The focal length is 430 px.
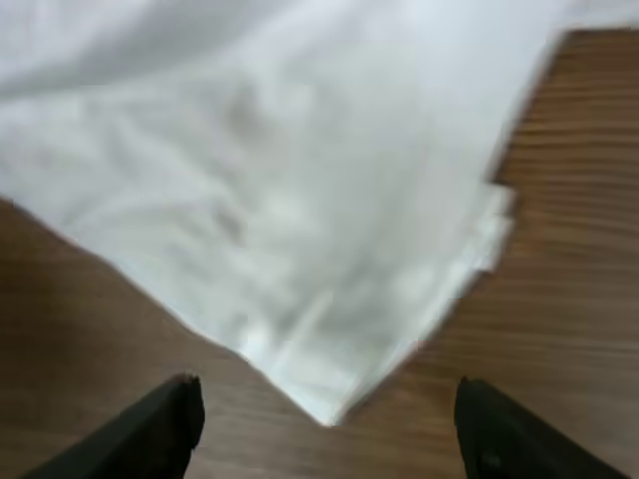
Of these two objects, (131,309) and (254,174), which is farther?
(131,309)

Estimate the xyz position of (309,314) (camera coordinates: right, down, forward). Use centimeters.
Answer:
(-0.3, 2.6, 14.9)

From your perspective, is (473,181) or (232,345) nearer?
(473,181)

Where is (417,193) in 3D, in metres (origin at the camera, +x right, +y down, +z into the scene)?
(0.030, -0.014, 0.132)

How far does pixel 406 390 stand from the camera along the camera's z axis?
0.474 feet

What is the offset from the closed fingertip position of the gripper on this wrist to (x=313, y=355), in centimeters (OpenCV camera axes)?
(-0.4, 0.6, 5.7)

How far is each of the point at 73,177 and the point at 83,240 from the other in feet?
0.080

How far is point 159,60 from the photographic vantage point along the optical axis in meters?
0.147

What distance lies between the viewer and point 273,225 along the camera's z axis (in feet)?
0.481

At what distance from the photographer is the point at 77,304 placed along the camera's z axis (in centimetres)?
17.6

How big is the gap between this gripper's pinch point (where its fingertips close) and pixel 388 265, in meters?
0.055

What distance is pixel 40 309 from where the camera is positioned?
0.599 feet

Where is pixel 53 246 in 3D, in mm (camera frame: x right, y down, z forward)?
(-106, 3, 175)

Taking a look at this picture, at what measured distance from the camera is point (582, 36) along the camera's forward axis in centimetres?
11.2

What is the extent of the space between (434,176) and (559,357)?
0.067m

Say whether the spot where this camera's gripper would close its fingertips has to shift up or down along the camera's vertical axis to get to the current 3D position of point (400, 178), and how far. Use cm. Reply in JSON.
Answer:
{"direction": "up", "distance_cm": 5.3}

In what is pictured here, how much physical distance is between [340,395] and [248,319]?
4.2cm

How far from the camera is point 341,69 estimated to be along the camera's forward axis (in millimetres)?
131

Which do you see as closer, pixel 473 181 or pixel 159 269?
pixel 473 181

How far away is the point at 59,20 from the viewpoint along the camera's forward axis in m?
0.155

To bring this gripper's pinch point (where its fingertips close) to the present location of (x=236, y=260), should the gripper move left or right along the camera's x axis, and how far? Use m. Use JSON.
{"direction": "left", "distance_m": 0.031}

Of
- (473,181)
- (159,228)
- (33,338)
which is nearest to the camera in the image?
(473,181)

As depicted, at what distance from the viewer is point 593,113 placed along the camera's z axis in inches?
4.53

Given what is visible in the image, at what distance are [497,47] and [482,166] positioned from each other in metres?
0.033

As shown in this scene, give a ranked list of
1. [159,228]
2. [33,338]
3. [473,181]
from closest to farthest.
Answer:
[473,181]
[159,228]
[33,338]

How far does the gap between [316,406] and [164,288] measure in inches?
2.80

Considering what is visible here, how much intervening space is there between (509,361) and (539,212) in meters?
0.047
